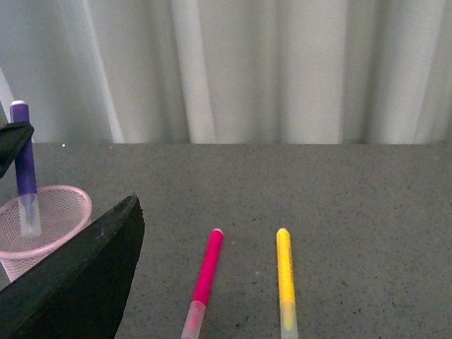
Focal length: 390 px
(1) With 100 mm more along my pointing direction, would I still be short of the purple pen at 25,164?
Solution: Yes
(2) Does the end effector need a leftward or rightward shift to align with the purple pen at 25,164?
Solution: The answer is left.
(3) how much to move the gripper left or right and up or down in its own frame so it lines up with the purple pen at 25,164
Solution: The gripper should go 222 mm to the left and 136 mm down.
